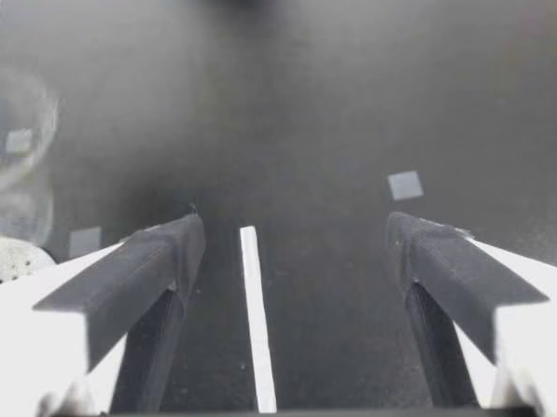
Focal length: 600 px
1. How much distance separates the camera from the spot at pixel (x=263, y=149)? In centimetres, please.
41 centimetres
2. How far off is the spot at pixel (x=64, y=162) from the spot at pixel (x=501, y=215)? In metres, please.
0.29 metres
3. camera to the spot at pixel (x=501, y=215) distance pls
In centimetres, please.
36 centimetres
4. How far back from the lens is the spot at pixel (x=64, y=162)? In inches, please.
17 inches
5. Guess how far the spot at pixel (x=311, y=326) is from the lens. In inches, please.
14 inches
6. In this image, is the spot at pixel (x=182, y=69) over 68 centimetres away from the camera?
Nope
